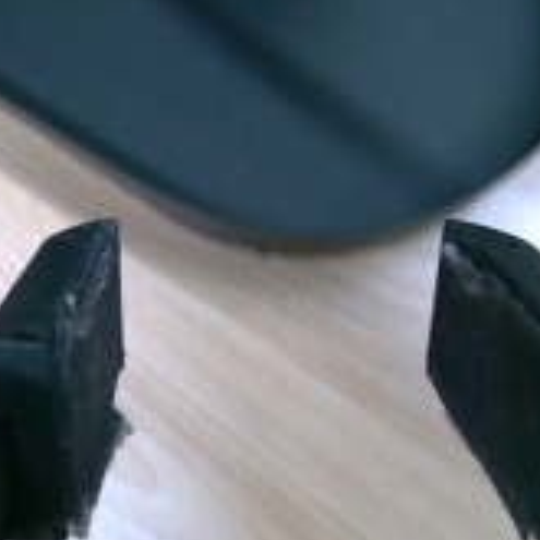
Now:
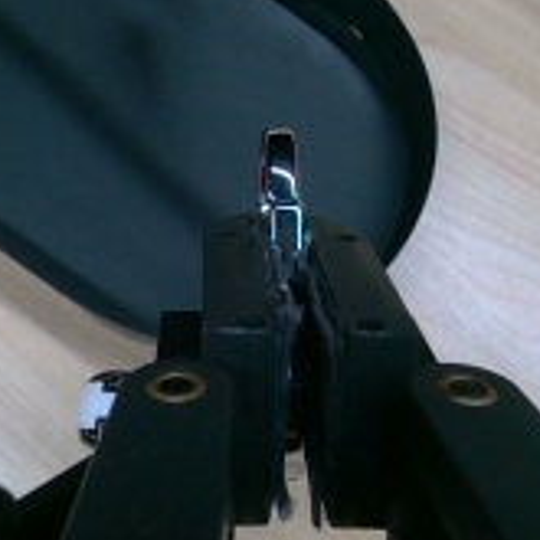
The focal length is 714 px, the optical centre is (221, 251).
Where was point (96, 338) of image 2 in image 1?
[178, 247]
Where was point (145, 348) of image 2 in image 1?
[244, 258]
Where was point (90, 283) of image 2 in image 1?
[164, 176]
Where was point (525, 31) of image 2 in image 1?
out of view
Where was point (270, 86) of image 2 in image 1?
out of view
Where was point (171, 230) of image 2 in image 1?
[263, 105]
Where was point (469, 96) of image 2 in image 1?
out of view
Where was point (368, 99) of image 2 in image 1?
out of view
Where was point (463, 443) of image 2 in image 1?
on the gripper
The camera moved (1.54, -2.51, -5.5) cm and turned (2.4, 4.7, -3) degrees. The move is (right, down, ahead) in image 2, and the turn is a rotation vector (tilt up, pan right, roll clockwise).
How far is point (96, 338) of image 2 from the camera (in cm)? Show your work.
Same point in image 1: (178, 247)
Lens distortion: small
Without the rotation = (178, 247) rotated by (-2.4, -4.7, 3) degrees = (118, 273)
Disparity in y = 273 - 338 = -65 px
Pixels from centre = 273 - 251 = 22 px
Depth = (focal length · move down - pixels from centre · move ahead) / disparity = (714 · (-2.51) - 22 · (-5.5)) / (-65) = (-1792.14 - (-121)) / (-65) = -1671.14 / (-65) = 25.7 cm
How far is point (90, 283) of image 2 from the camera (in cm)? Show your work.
Same point in image 1: (164, 176)
Lens distortion: small
Without the rotation = (164, 176) rotated by (-2.4, -4.7, 3) degrees = (108, 201)
Disparity in y = 201 - 283 = -82 px
Pixels from centre = 201 - 251 = -50 px
Depth = (focal length · move down - pixels from centre · move ahead) / disparity = (714 · (-2.51) - (-50) · (-5.5)) / (-82) = (-1792.14 - 275) / (-82) = -2067.14 / (-82) = 25.2 cm
